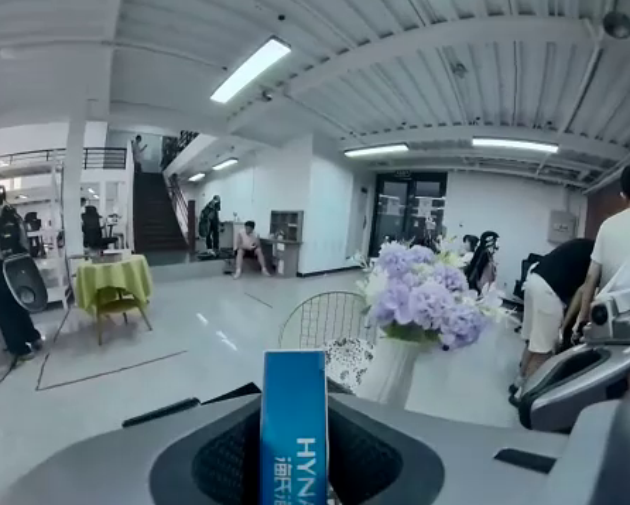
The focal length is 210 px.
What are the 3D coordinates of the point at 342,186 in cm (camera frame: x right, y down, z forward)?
(59.9, -144.5, 461.9)

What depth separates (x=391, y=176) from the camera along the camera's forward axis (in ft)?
16.883

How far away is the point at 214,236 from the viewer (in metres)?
4.665

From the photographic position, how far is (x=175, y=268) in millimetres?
3191

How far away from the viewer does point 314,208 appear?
4150mm

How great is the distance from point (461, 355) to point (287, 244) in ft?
10.458

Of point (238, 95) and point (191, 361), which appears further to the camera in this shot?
point (238, 95)

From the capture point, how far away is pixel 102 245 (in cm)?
307.1

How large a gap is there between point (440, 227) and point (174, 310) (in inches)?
207.34

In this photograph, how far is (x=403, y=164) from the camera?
459.0cm

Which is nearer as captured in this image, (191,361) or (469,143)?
(191,361)

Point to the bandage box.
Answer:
(294, 470)

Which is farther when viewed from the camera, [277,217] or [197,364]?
[277,217]

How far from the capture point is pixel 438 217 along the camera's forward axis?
15.046 ft

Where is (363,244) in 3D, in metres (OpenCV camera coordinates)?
(1.249, -0.231, 5.472)

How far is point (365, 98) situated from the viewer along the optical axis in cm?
270.7

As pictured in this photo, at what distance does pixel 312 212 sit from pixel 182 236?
391.1 centimetres

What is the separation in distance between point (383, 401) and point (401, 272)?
0.203 meters
